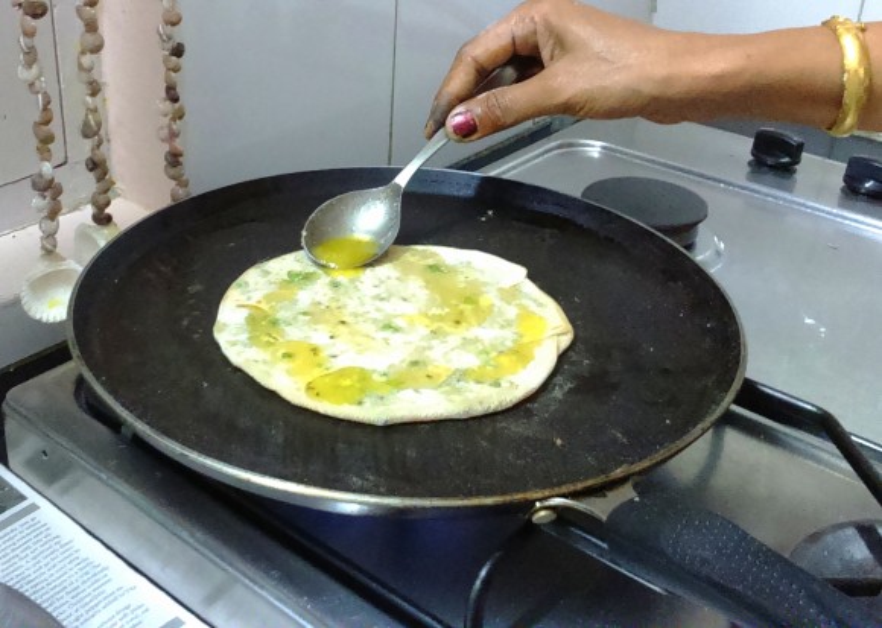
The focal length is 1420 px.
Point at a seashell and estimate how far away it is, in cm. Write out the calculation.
Position in the image: (49, 288)
Opposite edges: (35, 318), (63, 257)
Size in the image = √((63 − 35)² + (318 − 257)²) = 67 px
Actual size ≈ 3.3 cm
Depth = focal length × actual size ÷ size in the image = 1420 × 3.3 ÷ 67 = 69.9 cm
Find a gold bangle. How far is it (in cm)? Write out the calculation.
Position in the image: (850, 73)
Opposite edges: (850, 20), (850, 133)
Size in the image = 133 − 20 = 113 px
Actual size ≈ 5.5 cm
Depth = focal length × actual size ÷ size in the image = 1420 × 5.5 ÷ 113 = 69.1 cm
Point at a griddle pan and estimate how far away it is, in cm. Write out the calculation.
Position in the image: (488, 459)
Opposite edges: (73, 336), (744, 359)
Size in the image = √((744 − 73)² + (359 − 336)²) = 671 px
Actual size ≈ 30.8 cm
Depth = focal length × actual size ÷ size in the image = 1420 × 30.8 ÷ 671 = 65.2 cm
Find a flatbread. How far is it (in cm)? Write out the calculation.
Position in the image: (394, 335)
Opposite edges: (215, 329), (571, 338)
Size in the image = √((571 − 215)² + (338 − 329)²) = 356 px
Actual size ≈ 16.8 cm
Depth = focal length × actual size ÷ size in the image = 1420 × 16.8 ÷ 356 = 67.0 cm
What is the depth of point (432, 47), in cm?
91.8
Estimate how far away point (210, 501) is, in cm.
61.2
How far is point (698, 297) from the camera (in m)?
0.70
